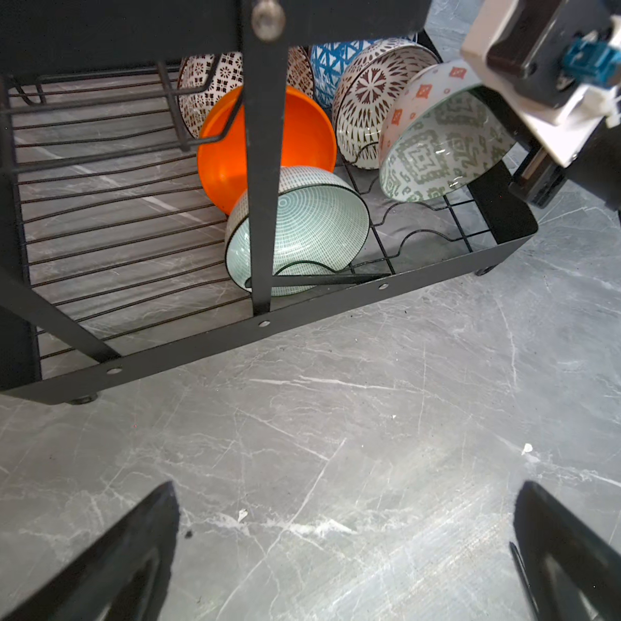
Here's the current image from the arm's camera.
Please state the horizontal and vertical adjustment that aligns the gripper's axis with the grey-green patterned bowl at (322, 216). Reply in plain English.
Aligning the claw with the grey-green patterned bowl at (322, 216) in the gripper's frame takes 0.018m to the left and 0.022m up.

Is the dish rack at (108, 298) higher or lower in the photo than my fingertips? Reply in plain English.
The dish rack at (108, 298) is higher in the photo.

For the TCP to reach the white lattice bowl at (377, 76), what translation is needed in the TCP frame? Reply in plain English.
In gripper coordinates, the offset from the fingertips to the white lattice bowl at (377, 76) is 0.030m to the right, 0.118m up and 0.295m forward.

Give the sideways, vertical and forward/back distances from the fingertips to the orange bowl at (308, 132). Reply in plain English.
Relative to the jaws and in their own frame, the orange bowl at (308, 132) is 0.030m to the left, 0.077m up and 0.259m forward.

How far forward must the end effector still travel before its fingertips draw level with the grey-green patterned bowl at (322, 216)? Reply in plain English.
Along where the gripper points, the separation between its tips and the grey-green patterned bowl at (322, 216) is 0.215m.

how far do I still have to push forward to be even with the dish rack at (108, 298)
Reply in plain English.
Looking down the gripper's axis, the fingertips are behind the dish rack by 0.197m.

